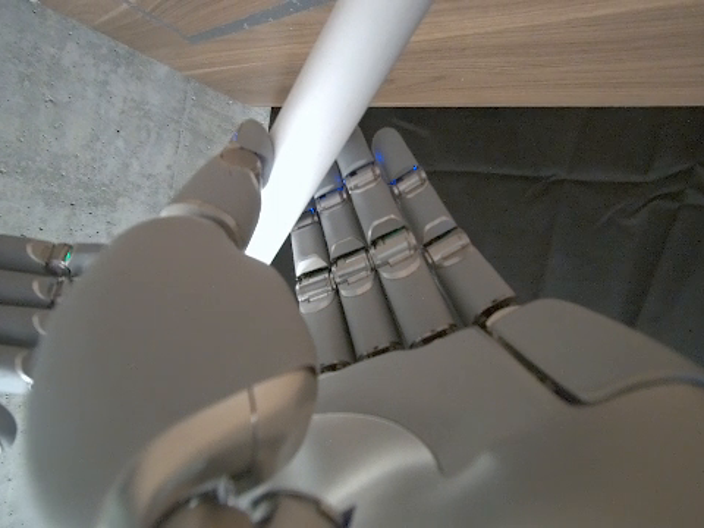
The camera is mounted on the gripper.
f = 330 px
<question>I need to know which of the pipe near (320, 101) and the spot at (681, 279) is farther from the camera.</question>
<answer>spot at (681, 279)</answer>
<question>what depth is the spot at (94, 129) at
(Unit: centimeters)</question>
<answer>62.6</answer>
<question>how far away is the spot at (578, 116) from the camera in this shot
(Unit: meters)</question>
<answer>0.416</answer>
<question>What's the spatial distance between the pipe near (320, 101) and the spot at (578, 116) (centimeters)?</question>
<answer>43.7</answer>
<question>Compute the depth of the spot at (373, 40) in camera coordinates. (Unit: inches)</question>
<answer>3.9</answer>
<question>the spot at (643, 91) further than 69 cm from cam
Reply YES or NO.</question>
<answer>NO</answer>
